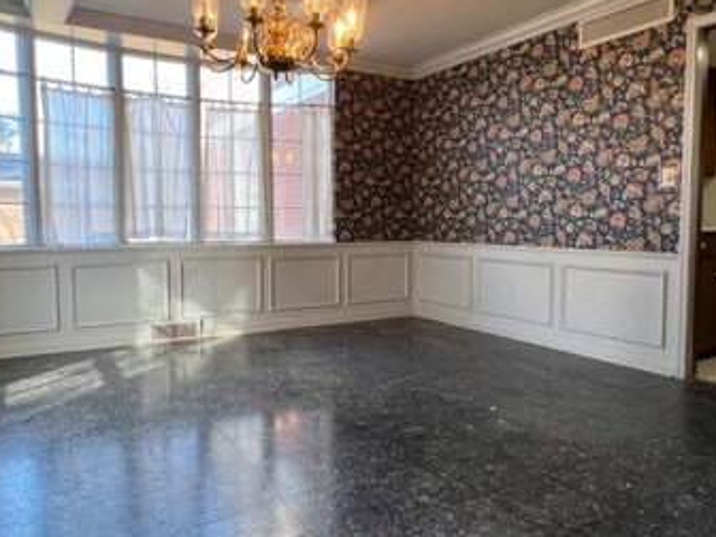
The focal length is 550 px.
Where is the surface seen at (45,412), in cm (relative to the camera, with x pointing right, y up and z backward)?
(-176, -80, -309)

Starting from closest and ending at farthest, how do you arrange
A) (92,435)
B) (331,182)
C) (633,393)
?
1. (92,435)
2. (633,393)
3. (331,182)

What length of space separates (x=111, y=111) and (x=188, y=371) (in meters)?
2.40

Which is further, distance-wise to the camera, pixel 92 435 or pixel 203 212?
pixel 203 212

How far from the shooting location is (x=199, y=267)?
509cm

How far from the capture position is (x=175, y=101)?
4906mm

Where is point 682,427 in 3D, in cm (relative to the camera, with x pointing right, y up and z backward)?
(168, -82, -289)

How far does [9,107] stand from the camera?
14.1 feet

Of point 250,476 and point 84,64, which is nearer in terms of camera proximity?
point 250,476

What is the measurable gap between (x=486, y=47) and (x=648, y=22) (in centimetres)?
159

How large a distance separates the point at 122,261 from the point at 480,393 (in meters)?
3.20

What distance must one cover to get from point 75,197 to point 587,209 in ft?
13.8

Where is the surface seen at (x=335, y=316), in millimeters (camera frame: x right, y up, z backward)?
(-244, -494, -5771)

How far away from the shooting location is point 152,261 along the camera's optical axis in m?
4.85

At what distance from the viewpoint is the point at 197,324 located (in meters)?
5.08

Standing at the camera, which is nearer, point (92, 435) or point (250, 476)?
point (250, 476)

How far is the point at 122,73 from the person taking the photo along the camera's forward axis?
15.5 ft

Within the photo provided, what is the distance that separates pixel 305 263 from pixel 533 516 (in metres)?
3.85

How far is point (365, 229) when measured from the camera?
5892mm

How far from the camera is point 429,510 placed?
2.08m

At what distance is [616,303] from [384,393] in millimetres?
1972

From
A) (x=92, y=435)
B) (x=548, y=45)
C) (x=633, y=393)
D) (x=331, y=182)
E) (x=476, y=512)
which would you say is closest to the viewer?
(x=476, y=512)

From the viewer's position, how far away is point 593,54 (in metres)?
4.16
